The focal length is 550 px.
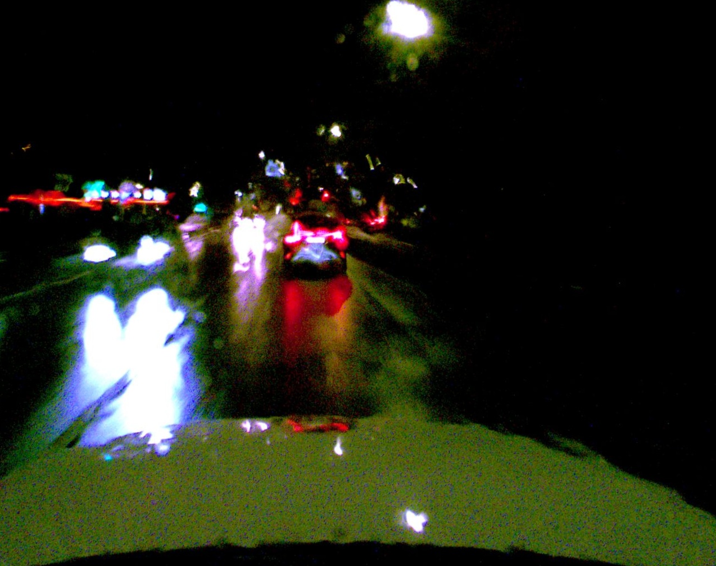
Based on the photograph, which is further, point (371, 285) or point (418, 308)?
point (371, 285)

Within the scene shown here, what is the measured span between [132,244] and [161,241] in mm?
732

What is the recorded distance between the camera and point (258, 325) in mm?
7491

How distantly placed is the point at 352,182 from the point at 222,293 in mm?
24646

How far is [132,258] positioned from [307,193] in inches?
910

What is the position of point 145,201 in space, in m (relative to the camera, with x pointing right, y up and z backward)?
(-25.99, 9.64, -64.19)

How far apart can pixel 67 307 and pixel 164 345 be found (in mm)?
3558

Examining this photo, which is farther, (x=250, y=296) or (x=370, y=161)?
(x=370, y=161)

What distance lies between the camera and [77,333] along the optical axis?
694 cm

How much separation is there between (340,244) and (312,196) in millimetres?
22067

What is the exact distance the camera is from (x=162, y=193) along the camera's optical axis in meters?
69.5

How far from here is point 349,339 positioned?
22.7ft

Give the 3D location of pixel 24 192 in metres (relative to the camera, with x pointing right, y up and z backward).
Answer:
(-15.91, 4.14, -24.37)

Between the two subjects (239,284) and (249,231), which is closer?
(239,284)

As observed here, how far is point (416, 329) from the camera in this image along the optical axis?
24.8 ft

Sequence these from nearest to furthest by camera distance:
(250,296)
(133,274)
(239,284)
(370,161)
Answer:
(250,296) → (239,284) → (133,274) → (370,161)

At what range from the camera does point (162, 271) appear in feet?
43.1

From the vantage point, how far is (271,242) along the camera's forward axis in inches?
532

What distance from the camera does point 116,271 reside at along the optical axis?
12.5 metres

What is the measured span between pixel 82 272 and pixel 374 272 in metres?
7.58

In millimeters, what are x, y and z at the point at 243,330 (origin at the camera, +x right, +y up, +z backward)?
(-1521, -624, -7219)

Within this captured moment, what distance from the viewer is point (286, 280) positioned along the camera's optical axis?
13481mm

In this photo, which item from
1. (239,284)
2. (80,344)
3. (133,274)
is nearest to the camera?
(80,344)
